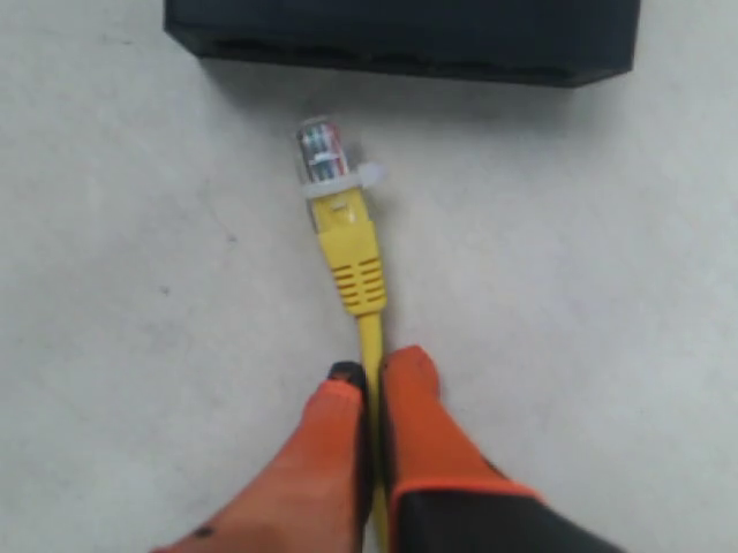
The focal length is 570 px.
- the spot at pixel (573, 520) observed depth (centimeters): 13.9
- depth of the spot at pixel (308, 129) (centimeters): 10.7
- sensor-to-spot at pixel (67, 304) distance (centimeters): 12.2
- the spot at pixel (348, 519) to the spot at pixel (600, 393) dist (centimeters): 9.0
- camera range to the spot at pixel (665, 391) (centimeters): 13.6
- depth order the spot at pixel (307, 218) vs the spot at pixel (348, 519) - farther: spot at pixel (307, 218)
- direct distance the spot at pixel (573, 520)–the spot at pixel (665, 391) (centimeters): 3.8
